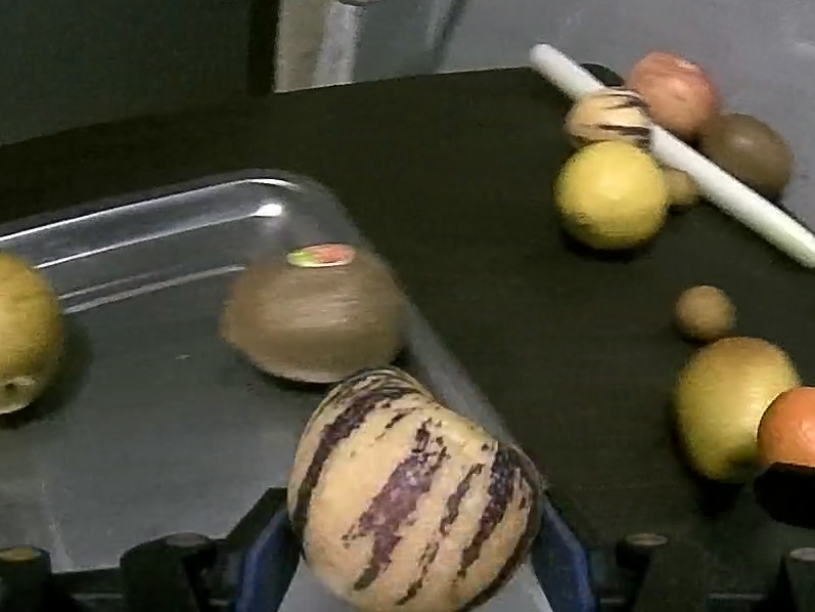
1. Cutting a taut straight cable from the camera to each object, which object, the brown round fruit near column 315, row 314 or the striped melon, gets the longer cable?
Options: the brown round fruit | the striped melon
the brown round fruit
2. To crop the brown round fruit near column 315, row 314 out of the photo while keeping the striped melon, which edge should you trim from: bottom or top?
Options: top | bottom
top
